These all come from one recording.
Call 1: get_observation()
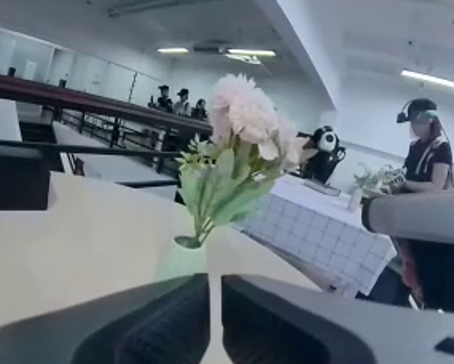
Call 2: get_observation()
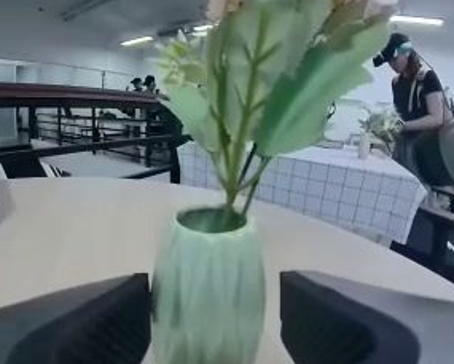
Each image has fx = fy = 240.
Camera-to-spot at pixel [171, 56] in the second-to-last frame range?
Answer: It's 5271 mm away.
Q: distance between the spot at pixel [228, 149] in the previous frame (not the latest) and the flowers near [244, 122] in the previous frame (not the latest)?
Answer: My estimate is 29 mm.
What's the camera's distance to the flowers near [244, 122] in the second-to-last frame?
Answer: Maybe 199 mm.
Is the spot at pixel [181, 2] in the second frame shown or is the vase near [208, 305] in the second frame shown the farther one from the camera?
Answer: The spot at pixel [181, 2] in the second frame shown lies farther out.
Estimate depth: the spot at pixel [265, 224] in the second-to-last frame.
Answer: 1144 mm or so.
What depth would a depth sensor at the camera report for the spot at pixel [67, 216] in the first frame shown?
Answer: Its depth is about 428 mm.
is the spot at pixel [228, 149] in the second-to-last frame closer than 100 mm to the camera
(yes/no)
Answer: no
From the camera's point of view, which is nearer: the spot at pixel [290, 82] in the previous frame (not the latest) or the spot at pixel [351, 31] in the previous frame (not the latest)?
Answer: The spot at pixel [351, 31] in the previous frame (not the latest), I think.
